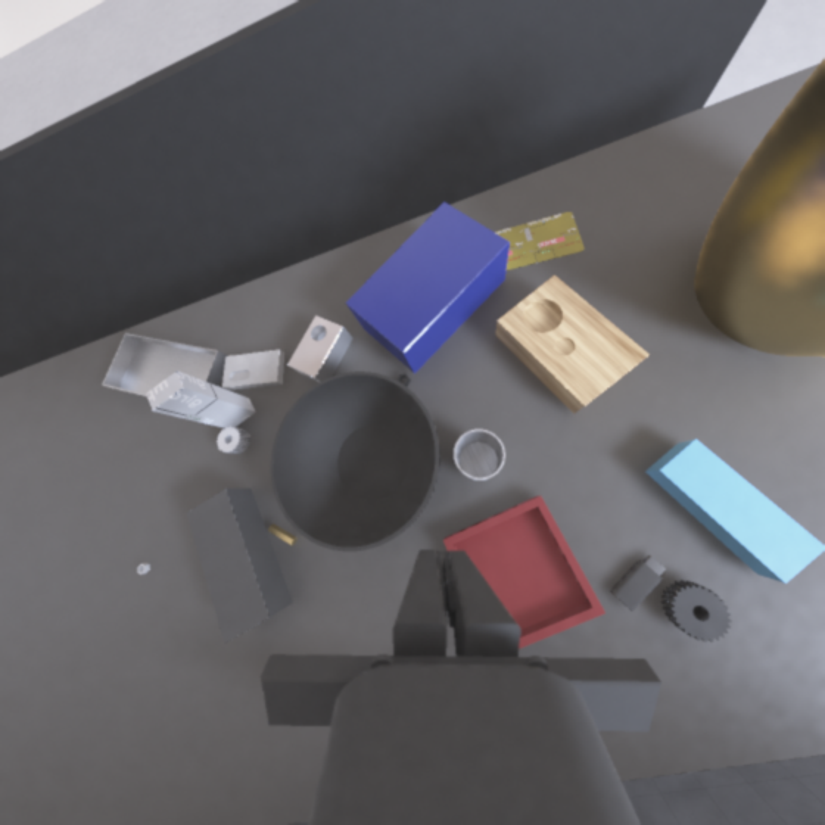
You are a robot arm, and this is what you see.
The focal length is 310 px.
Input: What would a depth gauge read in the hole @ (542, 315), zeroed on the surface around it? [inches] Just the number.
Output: 0.4
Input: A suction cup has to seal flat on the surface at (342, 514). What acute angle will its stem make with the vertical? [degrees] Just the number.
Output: 45
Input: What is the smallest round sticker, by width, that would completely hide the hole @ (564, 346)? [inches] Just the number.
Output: 0.7
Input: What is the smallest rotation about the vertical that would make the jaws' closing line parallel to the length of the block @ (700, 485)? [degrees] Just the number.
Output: 51
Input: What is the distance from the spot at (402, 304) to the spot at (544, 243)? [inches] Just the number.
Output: 7.3
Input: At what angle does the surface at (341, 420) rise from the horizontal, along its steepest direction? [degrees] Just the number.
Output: 40
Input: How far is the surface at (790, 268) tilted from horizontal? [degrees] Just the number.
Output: 85
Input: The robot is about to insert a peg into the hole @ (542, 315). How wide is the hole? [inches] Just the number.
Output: 1.4
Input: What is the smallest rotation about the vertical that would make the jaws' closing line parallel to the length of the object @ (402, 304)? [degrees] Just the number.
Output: 45
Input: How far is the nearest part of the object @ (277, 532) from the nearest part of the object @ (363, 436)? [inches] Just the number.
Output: 1.9
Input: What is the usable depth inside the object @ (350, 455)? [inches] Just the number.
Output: 2.3
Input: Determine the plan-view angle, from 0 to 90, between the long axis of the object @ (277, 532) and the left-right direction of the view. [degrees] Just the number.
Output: 25
